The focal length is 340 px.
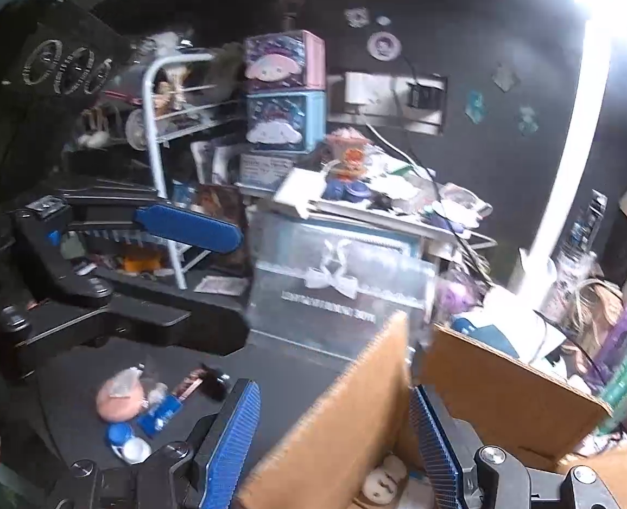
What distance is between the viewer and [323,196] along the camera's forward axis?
440mm

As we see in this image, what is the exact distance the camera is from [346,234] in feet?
1.404

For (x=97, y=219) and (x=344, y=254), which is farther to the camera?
(x=344, y=254)

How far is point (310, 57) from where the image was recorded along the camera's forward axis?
40.4 centimetres

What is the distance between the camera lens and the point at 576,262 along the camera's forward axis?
1.240ft

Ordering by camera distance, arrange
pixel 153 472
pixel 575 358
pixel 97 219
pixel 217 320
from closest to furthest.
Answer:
pixel 153 472 < pixel 217 320 < pixel 97 219 < pixel 575 358

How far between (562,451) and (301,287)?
1.134ft

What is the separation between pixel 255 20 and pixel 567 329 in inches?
29.20

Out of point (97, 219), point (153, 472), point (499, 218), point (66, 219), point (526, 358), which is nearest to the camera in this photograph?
point (153, 472)

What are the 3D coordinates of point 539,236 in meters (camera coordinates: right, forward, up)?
(0.273, 0.340, 0.032)

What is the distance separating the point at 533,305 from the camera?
353mm

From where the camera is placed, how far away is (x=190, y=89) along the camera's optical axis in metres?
0.443

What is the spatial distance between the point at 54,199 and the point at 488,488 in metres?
0.200

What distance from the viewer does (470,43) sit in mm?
394

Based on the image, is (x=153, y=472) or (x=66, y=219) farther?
(x=66, y=219)

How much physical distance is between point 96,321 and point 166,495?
2.24 inches

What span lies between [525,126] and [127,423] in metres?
0.676

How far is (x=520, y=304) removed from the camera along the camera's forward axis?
1.125ft

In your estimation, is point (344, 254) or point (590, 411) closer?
point (590, 411)

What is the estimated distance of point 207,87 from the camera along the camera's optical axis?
478 mm

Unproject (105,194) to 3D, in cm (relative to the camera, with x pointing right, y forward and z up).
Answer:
(-11.0, 15.1, 3.5)

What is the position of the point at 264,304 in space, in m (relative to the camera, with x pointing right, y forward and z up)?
(-0.066, 0.440, -0.066)

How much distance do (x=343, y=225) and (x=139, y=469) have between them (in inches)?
15.25
